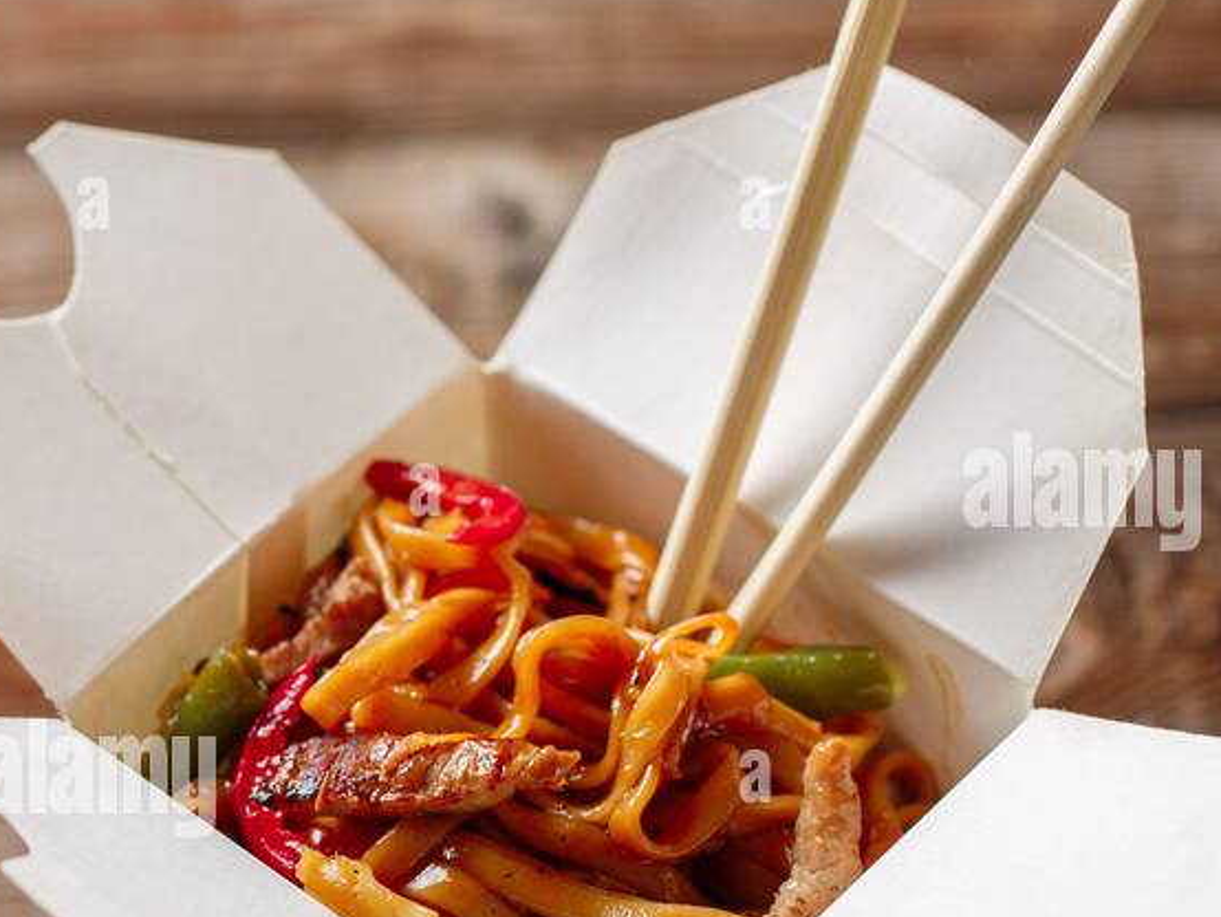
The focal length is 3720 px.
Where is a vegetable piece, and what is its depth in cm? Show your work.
Location: (258, 766)
Edge pixels: (261, 858), (287, 673)
Span in pixels = √((287 − 261)² + (858 − 673)²) = 187 px
Physical span ≈ 2.4 cm
Distance = focal length × physical span ÷ span in pixels = 3720 × 2.4 ÷ 187 = 47.7 cm
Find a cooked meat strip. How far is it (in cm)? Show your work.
Location: (413, 774)
Edge pixels: (258, 783), (582, 766)
Span in pixels = √((582 − 258)² + (783 − 766)²) = 324 px
Physical span ≈ 4.0 cm
Distance = focal length × physical span ÷ span in pixels = 3720 × 4.0 ÷ 324 = 45.9 cm
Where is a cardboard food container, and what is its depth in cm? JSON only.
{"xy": [602, 417], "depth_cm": 49.6}
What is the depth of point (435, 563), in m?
0.485
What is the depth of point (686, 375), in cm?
49.2
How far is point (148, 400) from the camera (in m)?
0.483
